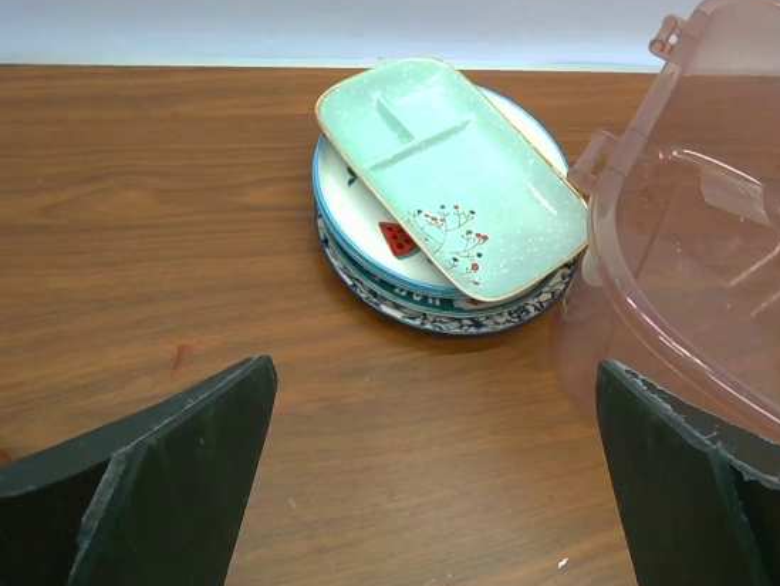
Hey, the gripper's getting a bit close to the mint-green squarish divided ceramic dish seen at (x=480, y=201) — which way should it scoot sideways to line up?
Right
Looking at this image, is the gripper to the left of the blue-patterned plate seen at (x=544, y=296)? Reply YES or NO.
YES
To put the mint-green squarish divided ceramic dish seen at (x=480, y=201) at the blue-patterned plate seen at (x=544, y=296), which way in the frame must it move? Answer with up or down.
Down
